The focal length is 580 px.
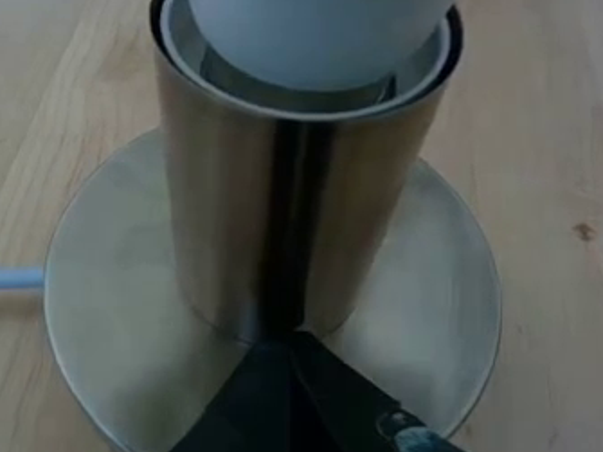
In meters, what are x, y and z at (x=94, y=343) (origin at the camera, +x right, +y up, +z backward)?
(-0.043, -0.024, -0.117)

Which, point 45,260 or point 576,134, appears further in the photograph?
point 576,134

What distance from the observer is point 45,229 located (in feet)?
0.474

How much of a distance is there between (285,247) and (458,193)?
3.41 inches

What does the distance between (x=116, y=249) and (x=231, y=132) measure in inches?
2.52

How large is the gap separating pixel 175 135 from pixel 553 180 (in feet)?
0.412

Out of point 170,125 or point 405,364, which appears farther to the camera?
point 405,364

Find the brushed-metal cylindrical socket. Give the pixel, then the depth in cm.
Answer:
(294, 218), 9.0 cm

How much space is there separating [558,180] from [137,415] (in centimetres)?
13.3

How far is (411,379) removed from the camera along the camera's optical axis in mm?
125

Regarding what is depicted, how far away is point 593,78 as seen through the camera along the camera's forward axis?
20.5cm

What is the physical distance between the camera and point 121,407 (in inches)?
4.33

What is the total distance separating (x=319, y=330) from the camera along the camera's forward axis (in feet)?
0.400

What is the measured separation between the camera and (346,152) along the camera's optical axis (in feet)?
0.263

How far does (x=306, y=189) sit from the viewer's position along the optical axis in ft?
0.279

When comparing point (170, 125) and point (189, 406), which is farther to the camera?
point (189, 406)

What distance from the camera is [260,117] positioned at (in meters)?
0.075

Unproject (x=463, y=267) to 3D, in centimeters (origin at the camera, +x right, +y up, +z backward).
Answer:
(3.8, -1.0, -14.4)
